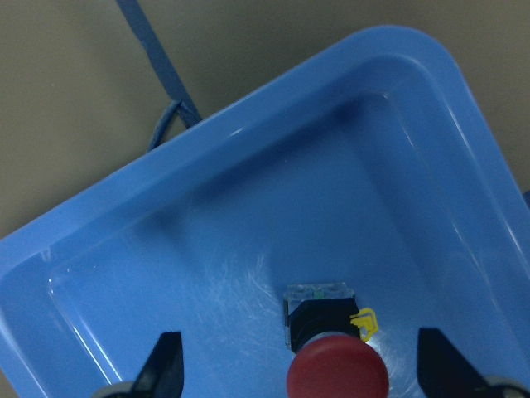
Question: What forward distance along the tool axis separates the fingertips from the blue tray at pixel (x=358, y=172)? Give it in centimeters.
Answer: Approx. 4.9 cm.

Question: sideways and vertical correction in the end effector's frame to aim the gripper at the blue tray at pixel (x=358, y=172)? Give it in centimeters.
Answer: Move the gripper 3.5 cm right and 6.7 cm up.

